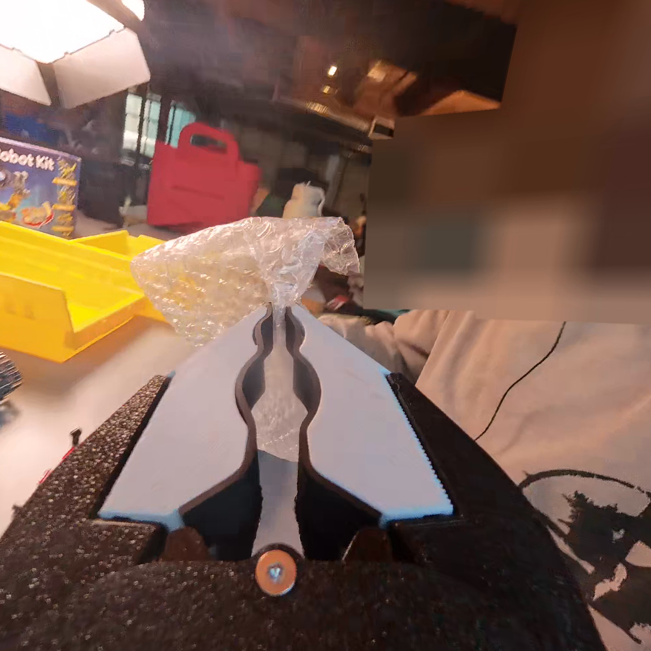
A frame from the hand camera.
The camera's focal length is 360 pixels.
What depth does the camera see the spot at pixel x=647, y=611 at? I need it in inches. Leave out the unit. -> 8.9
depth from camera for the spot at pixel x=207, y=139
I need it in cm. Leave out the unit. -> 108.8
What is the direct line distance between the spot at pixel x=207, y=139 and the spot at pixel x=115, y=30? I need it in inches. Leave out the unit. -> 20.9
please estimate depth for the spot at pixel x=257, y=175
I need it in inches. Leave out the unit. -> 44.9
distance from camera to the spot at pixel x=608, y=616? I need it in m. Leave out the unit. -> 0.235
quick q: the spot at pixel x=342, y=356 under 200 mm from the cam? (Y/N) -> Y.
